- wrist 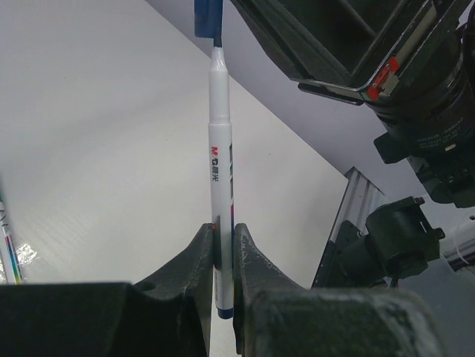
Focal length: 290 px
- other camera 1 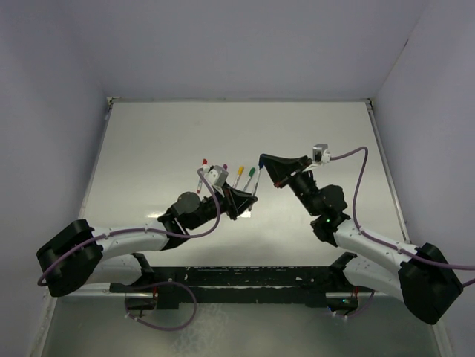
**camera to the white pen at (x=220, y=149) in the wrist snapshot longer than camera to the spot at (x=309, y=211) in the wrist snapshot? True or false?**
False

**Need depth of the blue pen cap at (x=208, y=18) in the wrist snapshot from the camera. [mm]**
114 mm

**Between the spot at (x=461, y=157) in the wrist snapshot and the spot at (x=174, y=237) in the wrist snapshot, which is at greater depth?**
The spot at (x=174, y=237) in the wrist snapshot

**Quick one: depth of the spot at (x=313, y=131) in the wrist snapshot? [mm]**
682 mm

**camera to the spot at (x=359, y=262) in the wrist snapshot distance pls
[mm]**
418 mm

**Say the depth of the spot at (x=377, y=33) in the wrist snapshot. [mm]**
125 mm

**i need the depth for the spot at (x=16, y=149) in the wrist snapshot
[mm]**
308 mm

